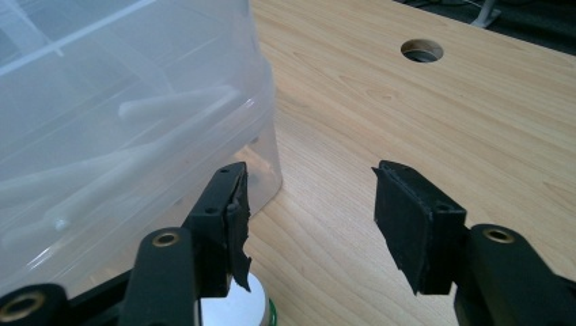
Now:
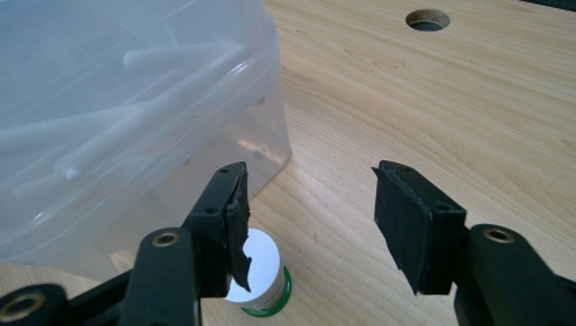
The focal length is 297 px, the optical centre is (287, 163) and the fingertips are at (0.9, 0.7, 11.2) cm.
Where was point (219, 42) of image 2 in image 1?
[215, 87]
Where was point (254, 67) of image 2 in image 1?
[250, 110]
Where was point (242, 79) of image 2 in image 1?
[238, 122]
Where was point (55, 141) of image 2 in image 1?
[46, 192]
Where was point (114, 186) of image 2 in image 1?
[105, 232]
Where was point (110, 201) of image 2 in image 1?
[100, 247]
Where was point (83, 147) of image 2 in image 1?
[75, 196]
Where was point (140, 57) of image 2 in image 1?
[136, 108]
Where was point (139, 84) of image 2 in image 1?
[134, 132]
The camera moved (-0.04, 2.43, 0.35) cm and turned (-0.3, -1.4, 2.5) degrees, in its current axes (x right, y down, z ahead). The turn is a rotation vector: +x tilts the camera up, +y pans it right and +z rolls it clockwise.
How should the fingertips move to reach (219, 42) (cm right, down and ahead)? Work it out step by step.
Same point in image 1: (215, 87)
Lens distortion: small
With the camera's turn undone = (215, 87) rotated by (0.3, 1.4, -2.5) degrees = (219, 89)
Shift in y = 89 - 42 = 47 px
Pixels from centre = 89 - 163 = -74 px
Depth = (focal length * move down - pixels from centre * move ahead) / shift = (297 * 2.43 - (-74) * 0.35) / 47 = (721.71 - (-25.9)) / 47 = 747.61 / 47 = 15.9 cm
Right of the camera = (x - centre x) * depth / focal length = (219 - 287) * 15.9 / 297 = -3.6 cm
Down from the camera = (y - centre y) * depth / focal length = (42 - 163) * 15.9 / 297 = -6.5 cm
From the fingertips = (right, down, depth) - fingertips = (-3.6, -6.5, 15.9) - (0.9, 0.7, 11.2) = (-4.5, -7.2, 4.7) cm
Between the fingers? no
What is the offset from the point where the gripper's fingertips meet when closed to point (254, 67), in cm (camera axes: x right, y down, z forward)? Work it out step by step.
Same point in image 1: (250, 110)
Lens distortion: small
With the camera's turn undone = (250, 110) rotated by (0.3, 1.4, -2.5) degrees = (255, 110)
Shift in y = 110 - 67 = 43 px
Pixels from centre = 110 - 163 = -53 px
Depth = (focal length * move down - pixels from centre * move ahead) / shift = (297 * 2.43 - (-53) * 0.35) / 43 = (721.71 - (-18.55)) / 43 = 740.26 / 43 = 17.2 cm
Right of the camera = (x - centre x) * depth / focal length = (254 - 287) * 17.2 / 297 = -1.9 cm
Down from the camera = (y - centre y) * depth / focal length = (67 - 163) * 17.2 / 297 = -5.6 cm
From the fingertips = (right, down, depth) - fingertips = (-1.9, -5.6, 17.2) - (0.9, 0.7, 11.2) = (-2.8, -6.3, 6.0) cm
Between the fingers? no
